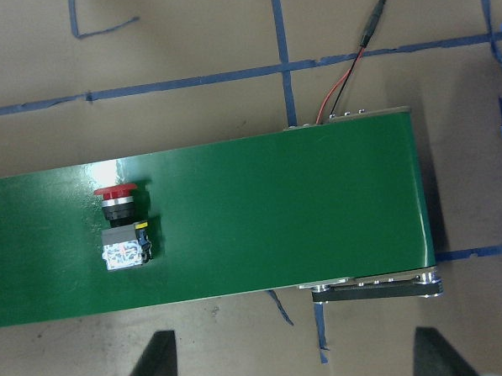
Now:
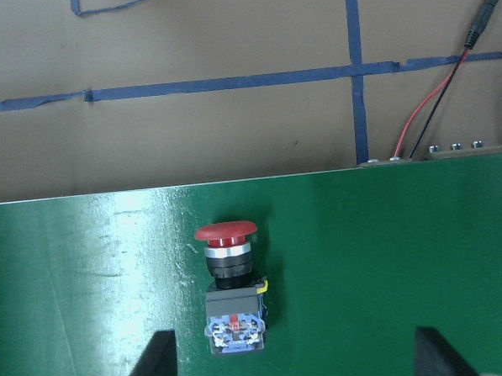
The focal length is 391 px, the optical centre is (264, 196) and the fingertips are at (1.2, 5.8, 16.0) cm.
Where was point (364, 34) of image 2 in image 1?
[289, 41]
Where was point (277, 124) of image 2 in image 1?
[229, 109]
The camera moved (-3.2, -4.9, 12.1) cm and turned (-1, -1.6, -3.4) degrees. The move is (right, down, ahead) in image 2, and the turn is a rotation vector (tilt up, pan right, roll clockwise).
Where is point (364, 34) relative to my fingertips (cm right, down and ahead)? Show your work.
Match in image 1: (289, 41)
Lens distortion: small
With the camera's turn undone = (289, 41) rotated by (1, 1.6, 3.4) degrees = (310, 35)
Parallax in x = 310 - 364 = -54 px
Pixels from centre = 310 - 264 = 46 px
Depth = (focal length * move right - pixels from centre * move ahead) / parallax = (391 * (-3.2) - 46 * 12.1) / (-54) = (-1251.2 - 556.6) / (-54) = -1807.8 / (-54) = 33.5 cm
Right of the camera = (x - centre x) * depth / focal length = (364 - 264) * 33.5 / 391 = 8.6 cm
Down from the camera = (y - centre y) * depth / focal length = (34 - 196) * 33.5 / 391 = -13.9 cm
From the fingertips = (right, down, depth) - fingertips = (8.6, -13.9, 33.5) - (1.2, 5.8, 16.0) = (7.4, -19.7, 17.5) cm
Between the fingers? no
